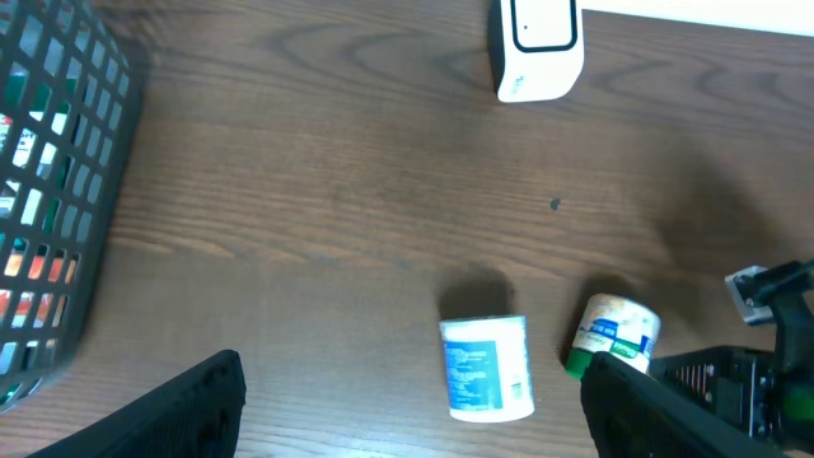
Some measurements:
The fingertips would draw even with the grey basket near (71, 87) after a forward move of 286 millimetres.
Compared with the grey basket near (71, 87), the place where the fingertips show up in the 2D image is lower.
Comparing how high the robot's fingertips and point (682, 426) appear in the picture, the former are higher.
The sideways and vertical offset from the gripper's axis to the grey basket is 282 millimetres to the left and 28 millimetres up.
